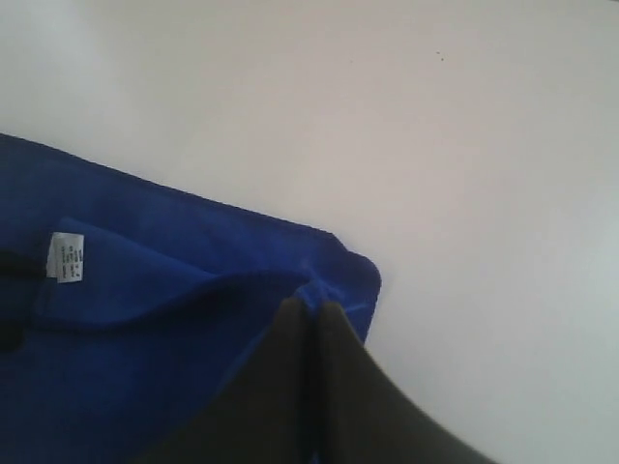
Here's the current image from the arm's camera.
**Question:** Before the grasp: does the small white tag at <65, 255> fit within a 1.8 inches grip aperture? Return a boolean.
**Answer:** True

